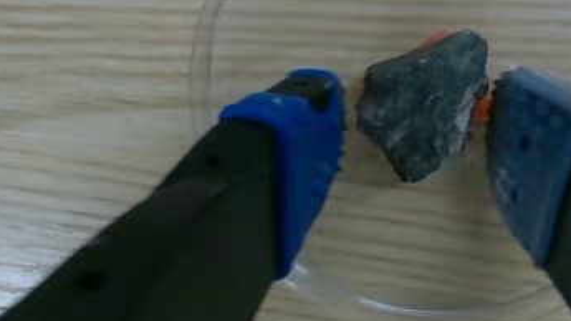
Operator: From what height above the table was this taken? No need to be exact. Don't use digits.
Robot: one hundred thirty millimetres
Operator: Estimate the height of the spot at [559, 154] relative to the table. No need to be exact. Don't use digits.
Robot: fifteen millimetres
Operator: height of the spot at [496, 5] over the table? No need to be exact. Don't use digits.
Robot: zero millimetres
